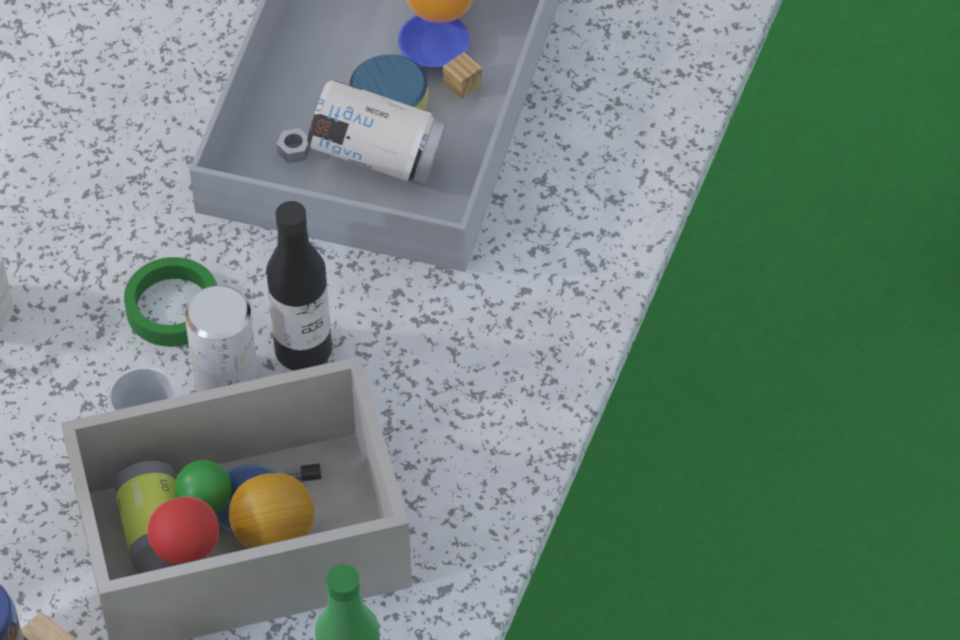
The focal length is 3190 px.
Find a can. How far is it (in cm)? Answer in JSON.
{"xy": [221, 338], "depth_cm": 316.7}
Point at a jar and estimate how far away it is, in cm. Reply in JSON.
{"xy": [376, 132], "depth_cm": 336.4}
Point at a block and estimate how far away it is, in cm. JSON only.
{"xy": [462, 75], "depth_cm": 347.0}
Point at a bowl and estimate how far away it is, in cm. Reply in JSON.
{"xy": [433, 41], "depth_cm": 353.3}
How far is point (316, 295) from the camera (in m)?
3.190
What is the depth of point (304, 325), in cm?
322.0
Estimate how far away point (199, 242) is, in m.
3.383
